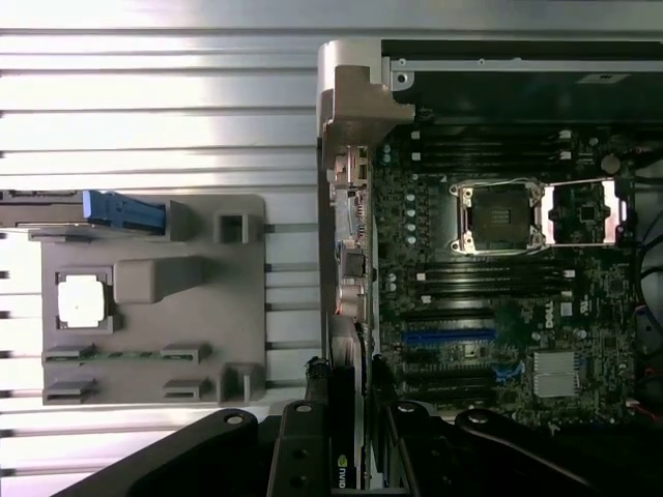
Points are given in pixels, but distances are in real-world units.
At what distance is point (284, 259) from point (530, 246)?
24.7cm

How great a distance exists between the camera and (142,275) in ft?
0.876

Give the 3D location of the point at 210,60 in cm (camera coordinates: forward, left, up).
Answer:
(41.1, 12.1, 19.5)

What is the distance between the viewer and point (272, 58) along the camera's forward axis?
1.352 feet

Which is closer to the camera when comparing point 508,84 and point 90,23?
point 508,84

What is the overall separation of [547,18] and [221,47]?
342 mm

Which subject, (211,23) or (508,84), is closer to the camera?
(508,84)

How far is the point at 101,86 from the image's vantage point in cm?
40.8

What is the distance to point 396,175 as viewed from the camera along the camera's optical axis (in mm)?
400

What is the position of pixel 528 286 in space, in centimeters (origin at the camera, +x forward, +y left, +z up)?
(40.5, -19.8, -3.3)

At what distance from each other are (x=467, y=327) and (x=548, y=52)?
251mm

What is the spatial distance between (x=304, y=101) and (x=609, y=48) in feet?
0.849

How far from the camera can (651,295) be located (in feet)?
1.406

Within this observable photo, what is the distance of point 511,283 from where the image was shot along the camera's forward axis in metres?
0.405

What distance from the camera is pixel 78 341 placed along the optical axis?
39.9cm

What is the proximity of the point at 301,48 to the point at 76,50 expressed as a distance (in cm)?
22.8

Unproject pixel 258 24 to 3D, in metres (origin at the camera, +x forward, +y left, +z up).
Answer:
(0.412, 0.073, 0.233)

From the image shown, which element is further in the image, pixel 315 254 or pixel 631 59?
pixel 315 254

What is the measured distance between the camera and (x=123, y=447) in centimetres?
41.4

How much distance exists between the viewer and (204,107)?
1.350 feet

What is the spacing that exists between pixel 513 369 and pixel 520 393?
0.092ft
